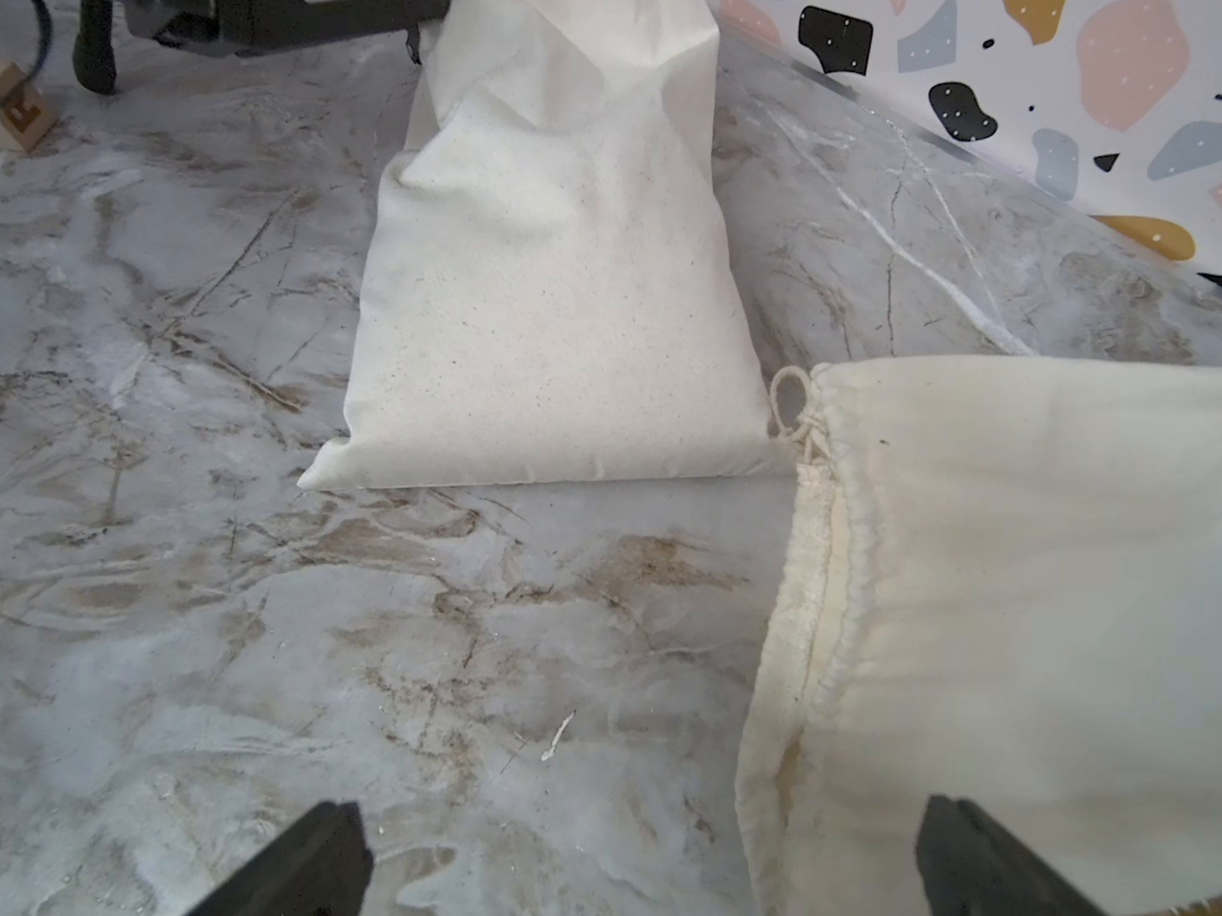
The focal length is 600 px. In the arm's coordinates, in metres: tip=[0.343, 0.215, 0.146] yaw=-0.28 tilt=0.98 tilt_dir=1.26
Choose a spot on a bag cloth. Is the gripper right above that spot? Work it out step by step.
Bag cloth: at (1145, 613)
Going straight down, the gripper lands at: (631, 842)
Error right in the picture ≈ 0.151 m
Error up in the picture ≈ 0.057 m
Picture right, in the arm's axes = (cos(yaw), sin(yaw)) = (cos(-0.28), sin(-0.28)) = (0.961, -0.276)
Picture up, in the arm's axes = (-sin(yaw), cos(yaw)) = (0.276, 0.961)
Move = error right · picture right + error up · picture up = 0.151 · (0.961, -0.276) + 0.057 · (0.276, 0.961) = (0.161, 0.013) m
Target = tip + move = (0.343, 0.215) + (0.161, 0.013) = (0.504, 0.228) m
Length of the move = √(0.161² + 0.013²) = 0.162 m
Lined up (within 0.02 m)? 0.162 ≥ 0.02, so no
